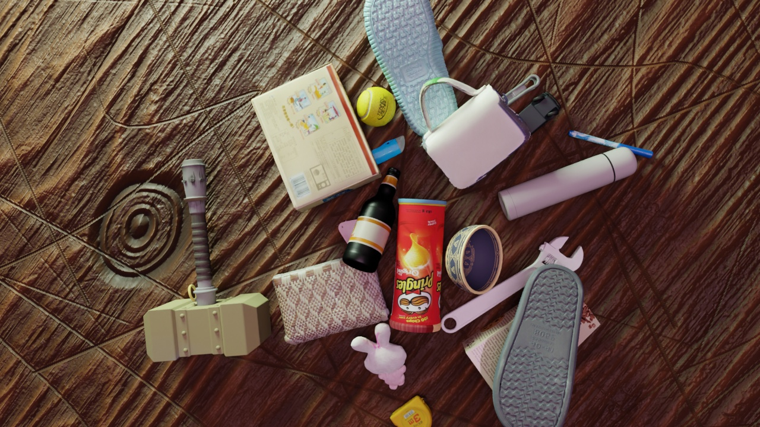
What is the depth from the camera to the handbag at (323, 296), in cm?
93.9
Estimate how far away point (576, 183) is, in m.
0.879
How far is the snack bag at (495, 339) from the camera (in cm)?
90.5
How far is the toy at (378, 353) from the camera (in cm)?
93.5
